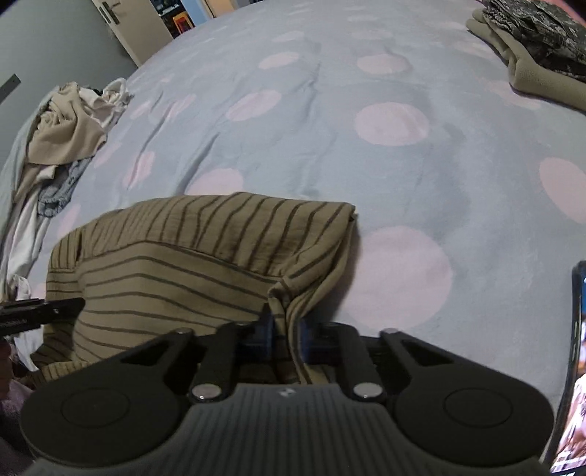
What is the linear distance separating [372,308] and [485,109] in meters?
0.24

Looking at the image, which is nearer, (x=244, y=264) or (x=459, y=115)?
(x=244, y=264)

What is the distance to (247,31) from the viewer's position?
635mm

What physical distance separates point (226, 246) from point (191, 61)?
2.494 feet

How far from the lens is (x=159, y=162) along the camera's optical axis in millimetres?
319

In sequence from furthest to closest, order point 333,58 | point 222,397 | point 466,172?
point 333,58, point 466,172, point 222,397

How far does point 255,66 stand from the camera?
40.6 cm

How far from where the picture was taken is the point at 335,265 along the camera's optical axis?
14.3cm

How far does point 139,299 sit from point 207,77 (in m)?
0.50

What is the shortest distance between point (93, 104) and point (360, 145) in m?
0.64

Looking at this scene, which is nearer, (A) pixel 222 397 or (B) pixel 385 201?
(A) pixel 222 397

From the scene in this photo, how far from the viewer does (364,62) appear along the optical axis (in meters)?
0.31

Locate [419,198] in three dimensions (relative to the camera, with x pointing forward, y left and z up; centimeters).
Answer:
(17.6, -8.8, 3.4)

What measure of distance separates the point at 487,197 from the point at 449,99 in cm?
13.8

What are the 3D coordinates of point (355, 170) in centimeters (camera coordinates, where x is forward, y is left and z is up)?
(20.7, -4.8, 6.1)

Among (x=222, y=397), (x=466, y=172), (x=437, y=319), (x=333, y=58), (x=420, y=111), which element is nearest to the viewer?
(x=222, y=397)

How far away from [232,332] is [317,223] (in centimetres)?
8.1

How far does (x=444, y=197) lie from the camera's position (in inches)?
6.70

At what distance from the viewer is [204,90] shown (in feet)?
1.36

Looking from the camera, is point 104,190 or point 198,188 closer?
point 198,188

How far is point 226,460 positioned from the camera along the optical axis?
0.04 meters

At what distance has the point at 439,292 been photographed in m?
0.14

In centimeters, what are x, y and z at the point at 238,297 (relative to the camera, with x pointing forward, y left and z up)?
(13.8, 2.9, -2.6)
